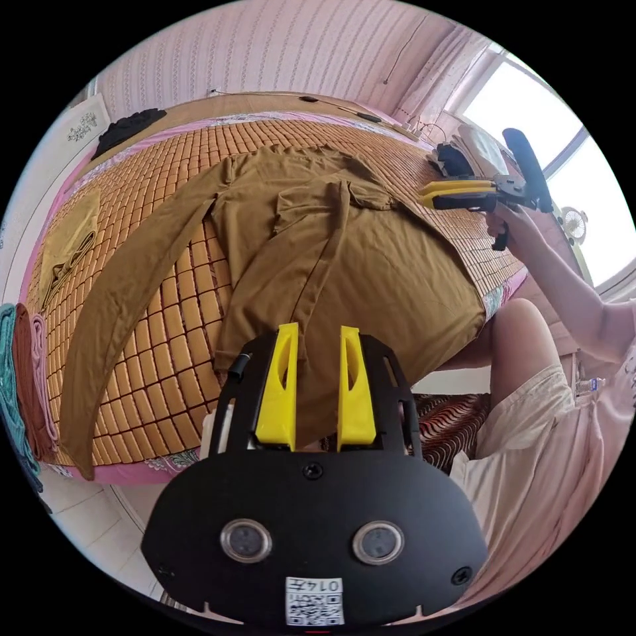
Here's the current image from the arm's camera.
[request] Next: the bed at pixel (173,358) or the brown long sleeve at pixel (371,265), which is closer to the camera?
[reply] the bed
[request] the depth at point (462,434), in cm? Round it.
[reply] about 24 cm
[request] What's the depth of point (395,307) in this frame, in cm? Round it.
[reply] about 24 cm
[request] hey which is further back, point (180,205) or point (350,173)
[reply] point (350,173)
